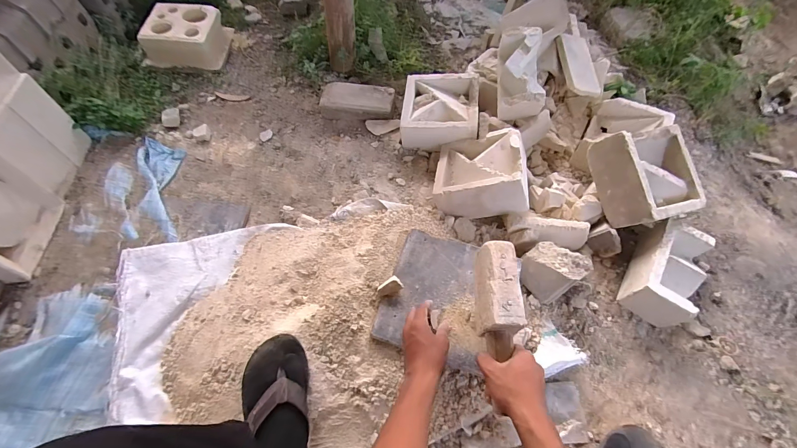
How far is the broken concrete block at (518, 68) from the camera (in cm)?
88.4
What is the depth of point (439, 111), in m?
0.89
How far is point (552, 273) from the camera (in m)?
0.67
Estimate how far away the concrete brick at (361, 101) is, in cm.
100.8
